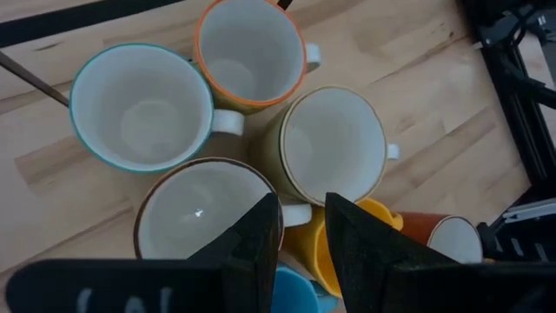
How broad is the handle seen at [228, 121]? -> about 2.3 centimetres
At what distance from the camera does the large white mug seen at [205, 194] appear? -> about 20.1 centimetres
